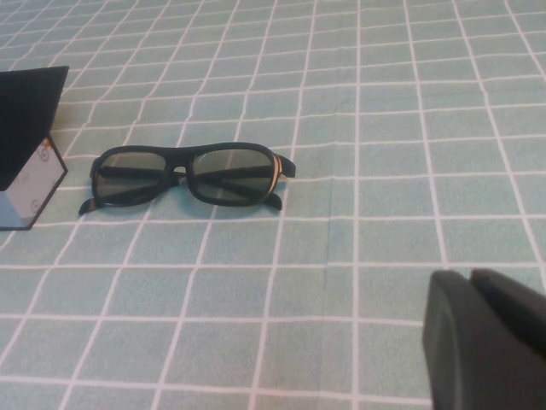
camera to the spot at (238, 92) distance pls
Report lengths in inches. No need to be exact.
21

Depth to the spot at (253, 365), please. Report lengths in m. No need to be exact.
0.28

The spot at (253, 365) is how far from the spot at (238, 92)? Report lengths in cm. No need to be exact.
33

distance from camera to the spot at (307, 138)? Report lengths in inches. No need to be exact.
18

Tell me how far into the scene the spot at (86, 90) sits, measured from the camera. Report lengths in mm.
587

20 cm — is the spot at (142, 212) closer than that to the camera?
no

